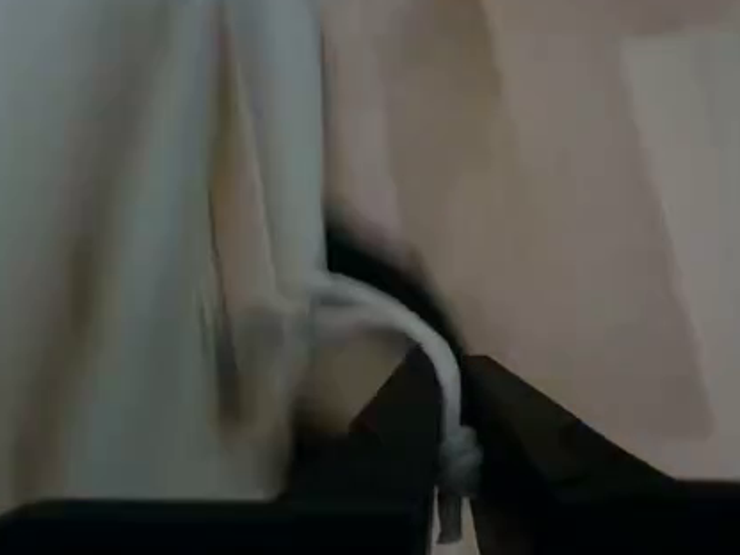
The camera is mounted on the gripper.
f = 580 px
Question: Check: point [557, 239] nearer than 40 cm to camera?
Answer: yes

